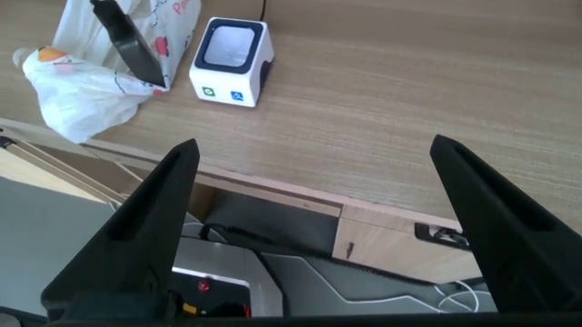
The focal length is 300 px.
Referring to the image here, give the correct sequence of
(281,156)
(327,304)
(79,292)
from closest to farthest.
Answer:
(79,292) → (281,156) → (327,304)

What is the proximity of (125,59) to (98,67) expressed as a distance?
4.6 centimetres

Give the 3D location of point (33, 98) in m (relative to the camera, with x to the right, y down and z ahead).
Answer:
(-0.420, -0.100, 0.481)

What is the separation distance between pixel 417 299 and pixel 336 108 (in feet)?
2.856

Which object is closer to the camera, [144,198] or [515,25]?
[144,198]

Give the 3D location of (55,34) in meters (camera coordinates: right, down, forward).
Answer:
(-0.441, -0.234, 0.553)

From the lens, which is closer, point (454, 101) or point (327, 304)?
point (454, 101)

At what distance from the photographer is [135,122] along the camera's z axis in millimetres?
447

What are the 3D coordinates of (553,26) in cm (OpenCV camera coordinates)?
(43.0, -21.7, 48.3)

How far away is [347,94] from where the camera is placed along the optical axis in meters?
0.447

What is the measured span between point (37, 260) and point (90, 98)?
3.629 ft

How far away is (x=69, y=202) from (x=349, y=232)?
121.7 cm

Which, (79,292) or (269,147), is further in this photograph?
(269,147)

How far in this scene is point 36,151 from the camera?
2.586ft

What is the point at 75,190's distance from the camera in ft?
3.522

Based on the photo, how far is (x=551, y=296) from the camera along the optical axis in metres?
0.064

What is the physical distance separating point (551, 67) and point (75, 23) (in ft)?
2.542

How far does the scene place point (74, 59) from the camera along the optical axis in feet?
1.440

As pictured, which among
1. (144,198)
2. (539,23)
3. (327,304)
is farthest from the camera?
(327,304)

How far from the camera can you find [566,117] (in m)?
0.410

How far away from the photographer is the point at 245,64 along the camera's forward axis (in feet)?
1.348

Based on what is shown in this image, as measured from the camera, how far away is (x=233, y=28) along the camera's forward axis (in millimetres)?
435

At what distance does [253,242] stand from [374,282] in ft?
1.467
